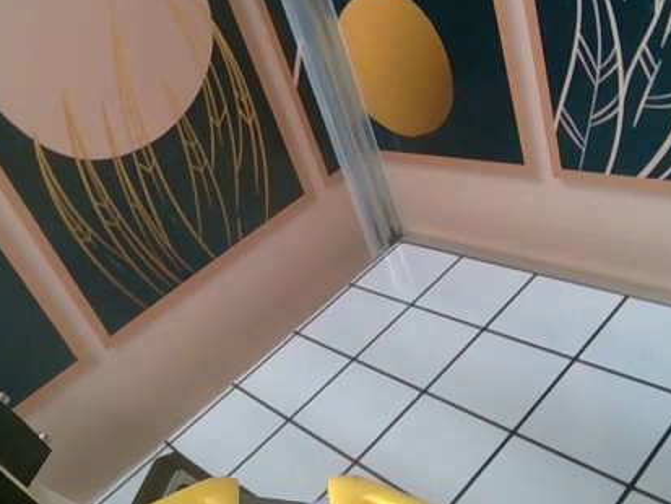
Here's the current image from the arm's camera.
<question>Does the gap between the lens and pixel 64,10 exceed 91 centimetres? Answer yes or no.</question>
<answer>no</answer>
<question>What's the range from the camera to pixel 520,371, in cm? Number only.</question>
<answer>62.0</answer>
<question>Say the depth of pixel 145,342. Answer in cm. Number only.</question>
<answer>72.2</answer>
